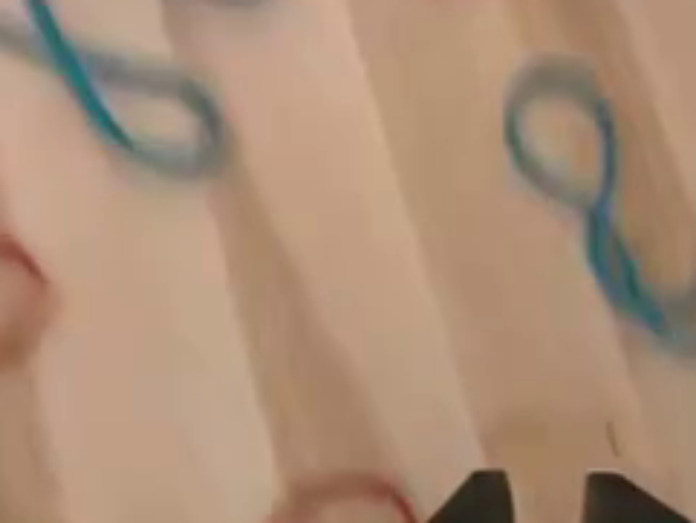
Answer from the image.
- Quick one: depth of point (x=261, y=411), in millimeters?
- Around 209 mm.
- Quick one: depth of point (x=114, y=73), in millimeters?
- Around 232 mm.
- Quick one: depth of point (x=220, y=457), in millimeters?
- Around 204 mm.
